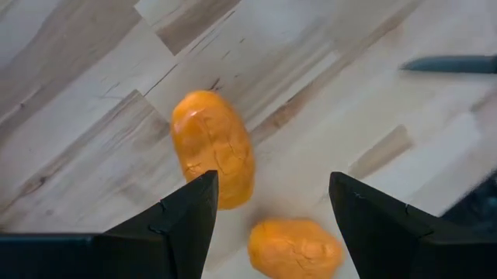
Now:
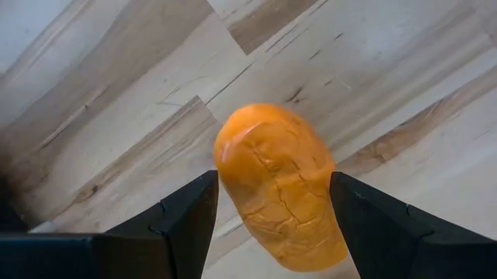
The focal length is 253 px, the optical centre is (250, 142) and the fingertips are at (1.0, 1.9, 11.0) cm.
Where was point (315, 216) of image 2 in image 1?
[234, 171]
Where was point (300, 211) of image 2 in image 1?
[228, 165]
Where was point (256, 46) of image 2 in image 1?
[181, 48]
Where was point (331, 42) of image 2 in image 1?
[237, 44]
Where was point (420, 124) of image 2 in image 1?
[299, 100]
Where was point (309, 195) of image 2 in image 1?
[233, 157]
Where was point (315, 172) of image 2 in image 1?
[239, 141]
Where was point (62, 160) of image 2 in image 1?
[0, 158]
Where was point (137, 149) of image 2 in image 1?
[84, 139]
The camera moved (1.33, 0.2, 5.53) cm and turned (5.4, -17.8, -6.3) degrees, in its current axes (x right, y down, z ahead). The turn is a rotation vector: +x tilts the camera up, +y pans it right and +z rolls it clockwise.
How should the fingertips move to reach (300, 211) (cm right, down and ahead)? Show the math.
Same point in image 1: (228, 165)
Lens distortion: small
Corrected for the turn = (228, 165) rotated by (-5.4, 17.8, 6.3) degrees = (304, 192)
Parallax in y = 192 - 211 = -19 px
Pixels from centre = 192 - 142 = 50 px
Depth = (focal length × move down - pixels from centre × move ahead) / parallax = (253 × 0.2 - 50 × 5.53) / (-19) = (50.6 - 276.5) / (-19) = -225.9 / (-19) = 11.9 cm
Right of the camera = (x - centre x) × depth / focal length = (300 - 250) × 11.9 / 253 = 2.4 cm
Down from the camera = (y - centre y) × depth / focal length = (211 - 142) × 11.9 / 253 = 3.2 cm
Offset = (right, down, depth) - fingertips = (2.4, 3.2, 11.9) - (1.0, 1.9, 11.0) = (1.4, 1.3, 0.9) cm
Between the fingers? maybe
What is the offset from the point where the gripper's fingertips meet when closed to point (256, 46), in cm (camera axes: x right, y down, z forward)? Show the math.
Same point in image 1: (181, 48)
Lens distortion: small
Corrected for the turn = (181, 48) rotated by (-5.4, 17.8, 6.3) degrees = (271, 74)
Parallax in y = 74 - 46 = 28 px
Pixels from centre = 74 - 142 = -68 px
Depth = (focal length × move down - pixels from centre × move ahead) / parallax = (253 × 0.2 - (-68) × 5.53) / 28 = (50.6 - (-376.04)) / 28 = 426.64 / 28 = 15.2 cm
Right of the camera = (x - centre x) × depth / focal length = (256 - 250) × 15.2 / 253 = 0.4 cm
Down from the camera = (y - centre y) × depth / focal length = (46 - 142) × 15.2 / 253 = -5.8 cm
Offset = (right, down, depth) - fingertips = (0.4, -5.8, 15.2) - (1.0, 1.9, 11.0) = (-0.6, -7.7, 4.2) cm
Between the fingers? no
